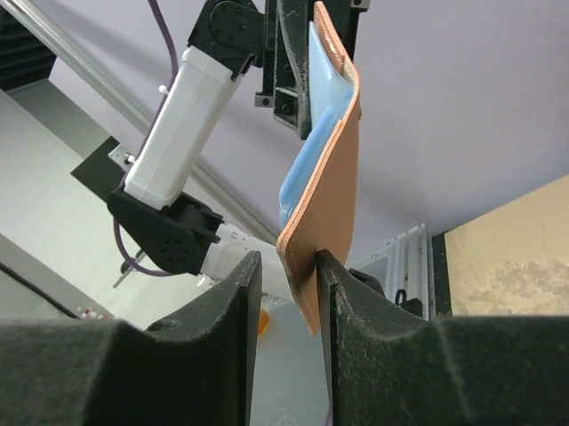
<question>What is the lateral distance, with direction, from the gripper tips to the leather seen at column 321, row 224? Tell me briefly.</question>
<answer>1.3 centimeters to the right, roughly.</answer>
